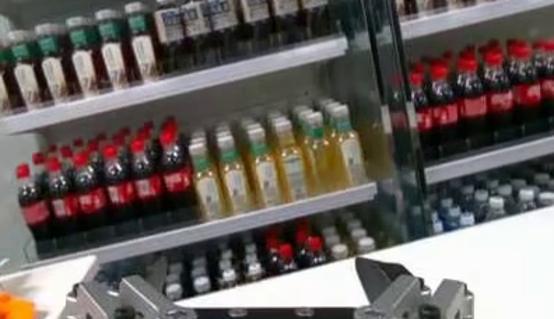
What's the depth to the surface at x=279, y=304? It's 56.9 cm away.
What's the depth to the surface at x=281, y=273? It's 118.3 cm away.
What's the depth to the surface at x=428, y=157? It's 120.4 cm away.
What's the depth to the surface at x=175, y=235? It's 110.5 cm away.
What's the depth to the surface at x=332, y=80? It's 134.5 cm away.
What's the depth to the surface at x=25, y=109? It's 106.1 cm away.
